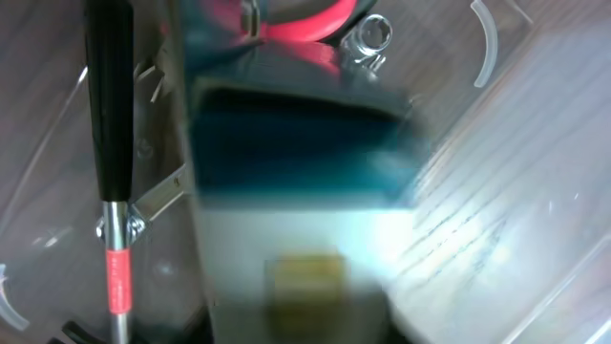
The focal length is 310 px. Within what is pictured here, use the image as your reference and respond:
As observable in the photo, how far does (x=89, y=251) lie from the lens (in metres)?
0.163

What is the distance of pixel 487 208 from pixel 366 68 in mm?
97

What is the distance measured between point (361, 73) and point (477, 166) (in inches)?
3.02

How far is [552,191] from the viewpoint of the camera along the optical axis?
0.528 ft

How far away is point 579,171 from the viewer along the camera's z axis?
15.9 cm

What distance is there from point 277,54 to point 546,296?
19.7cm

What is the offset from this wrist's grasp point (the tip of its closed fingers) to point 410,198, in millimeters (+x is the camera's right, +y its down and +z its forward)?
(53, -21, 64)

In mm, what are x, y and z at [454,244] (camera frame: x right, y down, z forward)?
(79, 39, 166)

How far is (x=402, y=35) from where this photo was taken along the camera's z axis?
14.2 centimetres

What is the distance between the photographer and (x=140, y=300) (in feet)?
0.556

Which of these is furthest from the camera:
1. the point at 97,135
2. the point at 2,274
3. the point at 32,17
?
the point at 2,274

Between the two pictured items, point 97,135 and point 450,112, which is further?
point 450,112

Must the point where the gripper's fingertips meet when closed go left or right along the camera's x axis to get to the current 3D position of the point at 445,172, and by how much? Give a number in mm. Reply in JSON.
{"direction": "right", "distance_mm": 71}

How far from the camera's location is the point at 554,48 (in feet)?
0.476

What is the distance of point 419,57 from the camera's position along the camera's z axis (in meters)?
0.145

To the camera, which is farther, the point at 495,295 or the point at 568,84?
the point at 495,295

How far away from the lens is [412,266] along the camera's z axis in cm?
16.9

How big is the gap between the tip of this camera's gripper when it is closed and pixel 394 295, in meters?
0.098

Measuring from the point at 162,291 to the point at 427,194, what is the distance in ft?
0.497

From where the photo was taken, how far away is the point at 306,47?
0.135m

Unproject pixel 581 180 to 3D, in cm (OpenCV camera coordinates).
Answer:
(14.3, 0.4, 16.0)

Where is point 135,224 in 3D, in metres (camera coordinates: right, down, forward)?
(-0.084, 0.025, 0.150)

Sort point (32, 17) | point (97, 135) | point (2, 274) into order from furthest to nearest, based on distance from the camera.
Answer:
1. point (2, 274)
2. point (32, 17)
3. point (97, 135)

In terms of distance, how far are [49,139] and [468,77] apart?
20.5cm

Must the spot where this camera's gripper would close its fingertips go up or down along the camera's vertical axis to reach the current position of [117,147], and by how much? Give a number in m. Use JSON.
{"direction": "up", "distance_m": 0.043}

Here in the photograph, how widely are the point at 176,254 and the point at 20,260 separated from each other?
0.083 metres
